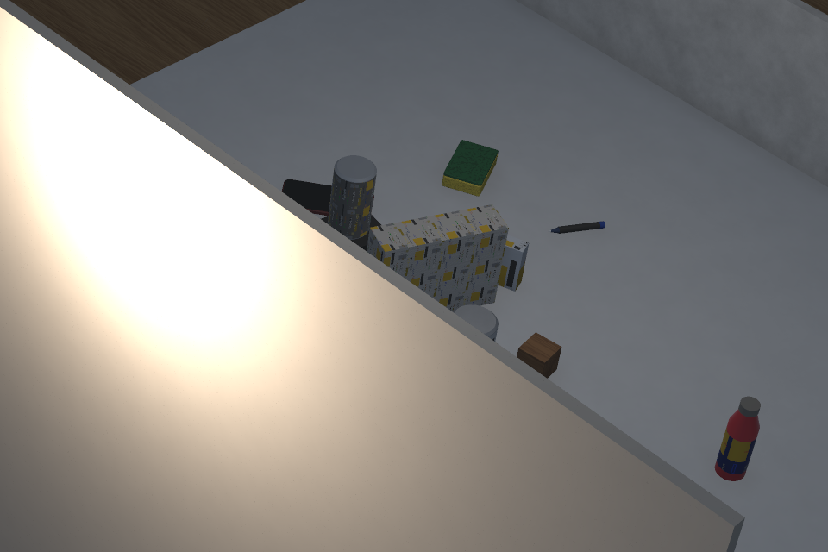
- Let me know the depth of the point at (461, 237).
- 3.20 m
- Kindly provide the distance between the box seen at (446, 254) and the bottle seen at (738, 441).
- 0.53 m
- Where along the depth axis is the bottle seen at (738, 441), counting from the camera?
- 3.04 m
